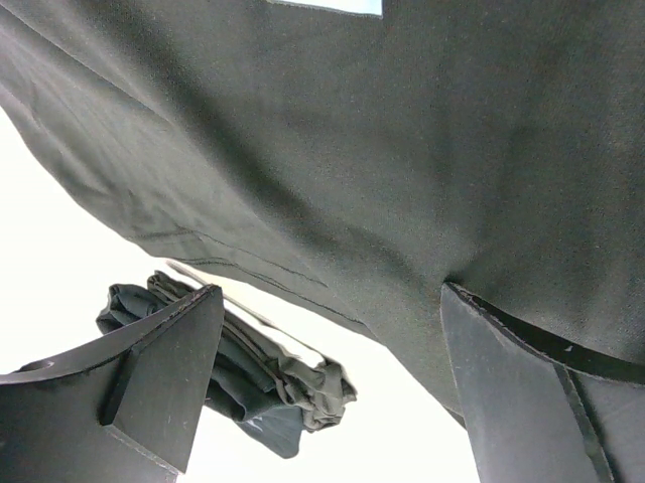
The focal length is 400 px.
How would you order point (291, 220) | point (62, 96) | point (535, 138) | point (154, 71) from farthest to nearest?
point (62, 96) > point (291, 220) > point (154, 71) > point (535, 138)

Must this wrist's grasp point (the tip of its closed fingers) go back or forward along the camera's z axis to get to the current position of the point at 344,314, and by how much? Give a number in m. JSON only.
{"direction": "forward", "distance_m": 0.074}

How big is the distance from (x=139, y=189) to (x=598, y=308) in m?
0.244

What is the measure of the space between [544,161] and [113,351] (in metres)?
0.103

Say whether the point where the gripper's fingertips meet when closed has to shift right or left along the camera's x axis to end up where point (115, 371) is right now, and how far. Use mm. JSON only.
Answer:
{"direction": "left", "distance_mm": 43}

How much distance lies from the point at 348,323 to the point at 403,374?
5.7 centimetres

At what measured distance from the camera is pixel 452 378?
0.176 metres

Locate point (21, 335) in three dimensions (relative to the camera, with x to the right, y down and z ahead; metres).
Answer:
(-0.324, 0.099, 0.412)

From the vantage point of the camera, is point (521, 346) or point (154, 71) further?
point (154, 71)

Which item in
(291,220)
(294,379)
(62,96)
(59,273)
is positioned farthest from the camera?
(59,273)

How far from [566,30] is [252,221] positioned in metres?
0.156

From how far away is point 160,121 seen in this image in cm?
16.7

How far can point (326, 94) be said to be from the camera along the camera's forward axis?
10.9 cm

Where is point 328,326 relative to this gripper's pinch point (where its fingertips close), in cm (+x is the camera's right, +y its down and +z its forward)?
(-0.1, 3.7, 11.2)

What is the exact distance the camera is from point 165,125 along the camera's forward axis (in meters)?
0.167

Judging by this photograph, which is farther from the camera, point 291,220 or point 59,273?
point 59,273

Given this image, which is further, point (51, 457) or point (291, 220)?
point (291, 220)

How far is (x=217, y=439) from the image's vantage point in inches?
20.07

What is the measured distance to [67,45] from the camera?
13.6 centimetres

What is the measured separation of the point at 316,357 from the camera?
0.325 m

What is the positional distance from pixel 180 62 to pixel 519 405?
13.5 cm

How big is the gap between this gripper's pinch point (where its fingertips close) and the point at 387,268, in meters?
0.024

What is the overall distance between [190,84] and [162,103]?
14mm

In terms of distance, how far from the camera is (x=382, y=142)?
4.36 inches

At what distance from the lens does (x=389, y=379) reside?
27.7 centimetres

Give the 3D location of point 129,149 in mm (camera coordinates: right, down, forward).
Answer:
(-110, -51, 217)

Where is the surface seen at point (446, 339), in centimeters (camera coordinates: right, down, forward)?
(4.2, 3.5, 13.9)
